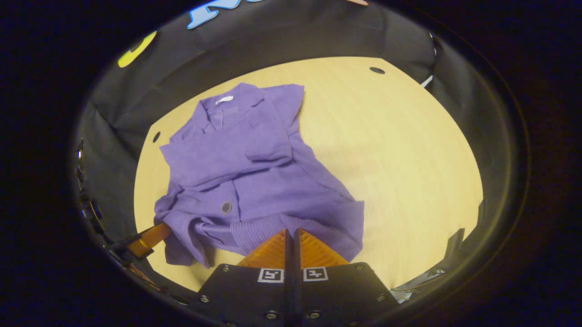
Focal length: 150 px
Q1. Guess how far the table near 409,158 is from the lens.
A1. About 20.5 cm

Q2. For my depth test, please say which of the button near 226,207 and the spot at 354,269 is the farther object.
A2. The button near 226,207

Q3. What's the camera depth reading for the garment near 245,181?
A3. About 22.6 cm

